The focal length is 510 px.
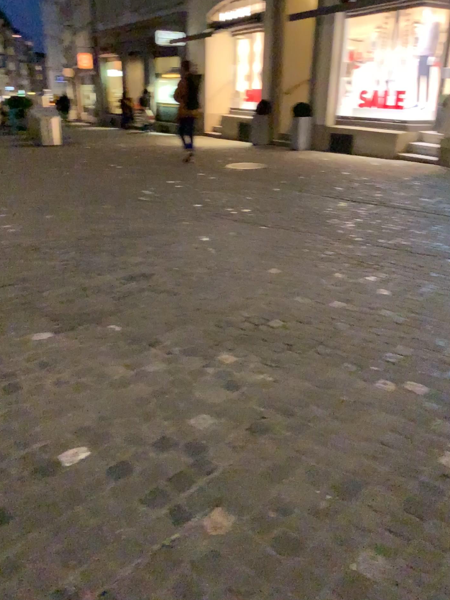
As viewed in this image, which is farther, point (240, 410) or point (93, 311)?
point (93, 311)

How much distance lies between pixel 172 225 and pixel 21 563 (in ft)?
12.2

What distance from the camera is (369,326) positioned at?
286 cm

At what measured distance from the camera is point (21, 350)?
2.63 metres

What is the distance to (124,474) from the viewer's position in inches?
69.8

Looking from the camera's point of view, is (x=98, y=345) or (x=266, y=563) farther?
(x=98, y=345)

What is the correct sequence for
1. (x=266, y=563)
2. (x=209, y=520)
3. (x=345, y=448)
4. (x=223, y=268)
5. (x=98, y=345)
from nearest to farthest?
(x=266, y=563), (x=209, y=520), (x=345, y=448), (x=98, y=345), (x=223, y=268)

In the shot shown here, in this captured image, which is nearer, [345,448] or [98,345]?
[345,448]

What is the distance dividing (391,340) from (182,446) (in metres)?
1.35

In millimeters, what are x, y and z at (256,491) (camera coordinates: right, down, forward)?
(106, 636, 1695)

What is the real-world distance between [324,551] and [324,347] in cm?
126

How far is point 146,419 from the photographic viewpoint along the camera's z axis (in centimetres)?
207

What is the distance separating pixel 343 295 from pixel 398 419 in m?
1.33

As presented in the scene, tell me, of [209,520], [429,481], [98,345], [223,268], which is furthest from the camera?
[223,268]

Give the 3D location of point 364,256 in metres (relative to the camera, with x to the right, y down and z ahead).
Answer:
(1.11, -0.34, 4.04)

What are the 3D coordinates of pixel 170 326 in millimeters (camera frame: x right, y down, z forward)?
(-306, 147, 2861)

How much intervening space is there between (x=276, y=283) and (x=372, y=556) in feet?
7.18

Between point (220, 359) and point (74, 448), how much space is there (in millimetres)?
856

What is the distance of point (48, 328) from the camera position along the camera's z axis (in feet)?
9.36

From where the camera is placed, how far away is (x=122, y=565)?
1443 millimetres

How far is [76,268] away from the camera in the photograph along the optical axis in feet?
12.3

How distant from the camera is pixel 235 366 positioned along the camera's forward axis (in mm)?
2448

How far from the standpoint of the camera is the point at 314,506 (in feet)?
5.37
